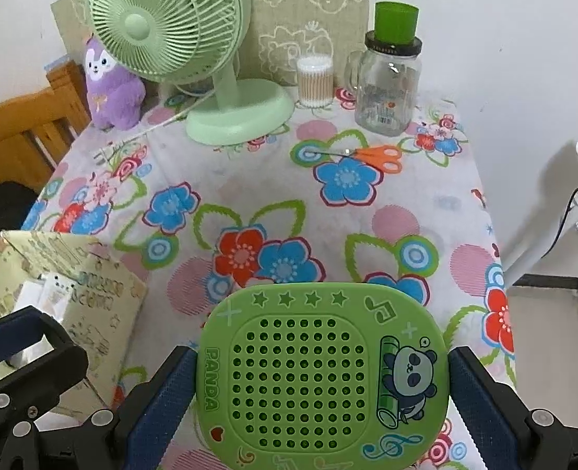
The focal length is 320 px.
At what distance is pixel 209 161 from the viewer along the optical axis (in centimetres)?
43.0

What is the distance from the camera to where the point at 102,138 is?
0.520m

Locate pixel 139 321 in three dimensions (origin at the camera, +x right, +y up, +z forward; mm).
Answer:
(-160, -86, 304)

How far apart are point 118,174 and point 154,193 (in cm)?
10.2

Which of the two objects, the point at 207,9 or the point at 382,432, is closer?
the point at 382,432

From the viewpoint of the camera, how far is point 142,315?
1.007 ft

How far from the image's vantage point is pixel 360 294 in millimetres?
111

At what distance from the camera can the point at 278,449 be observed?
3.60 inches

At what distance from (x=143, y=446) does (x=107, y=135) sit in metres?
0.604

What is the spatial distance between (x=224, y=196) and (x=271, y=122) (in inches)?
5.77

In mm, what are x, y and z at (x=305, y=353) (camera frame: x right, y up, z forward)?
(5, -41, 107)

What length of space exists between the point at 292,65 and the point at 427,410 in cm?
55.1

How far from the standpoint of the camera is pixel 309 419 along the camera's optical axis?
95 mm

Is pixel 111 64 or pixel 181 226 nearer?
pixel 181 226

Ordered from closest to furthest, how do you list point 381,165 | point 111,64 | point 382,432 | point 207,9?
point 382,432
point 207,9
point 381,165
point 111,64

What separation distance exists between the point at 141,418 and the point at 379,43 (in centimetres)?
41.0

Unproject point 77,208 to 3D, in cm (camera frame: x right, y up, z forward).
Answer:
(-32.8, 4.7, 41.9)

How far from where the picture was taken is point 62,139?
642 mm

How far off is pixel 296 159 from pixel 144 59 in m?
0.235

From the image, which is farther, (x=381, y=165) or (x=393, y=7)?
(x=381, y=165)

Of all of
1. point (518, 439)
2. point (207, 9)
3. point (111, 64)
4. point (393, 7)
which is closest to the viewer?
point (518, 439)

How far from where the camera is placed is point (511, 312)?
0.961m

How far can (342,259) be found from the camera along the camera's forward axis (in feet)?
1.054
